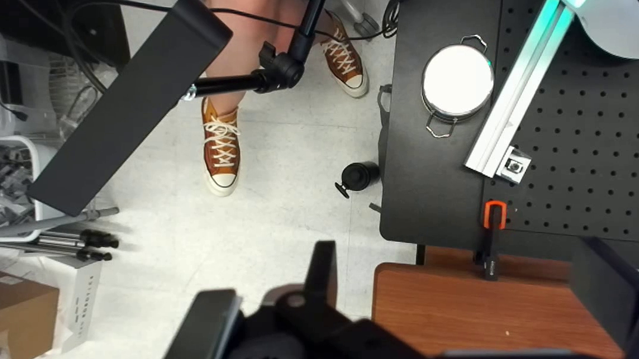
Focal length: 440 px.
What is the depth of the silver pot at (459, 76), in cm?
51.9
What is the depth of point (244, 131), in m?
1.518
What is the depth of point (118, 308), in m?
1.667
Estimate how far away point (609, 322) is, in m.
0.137
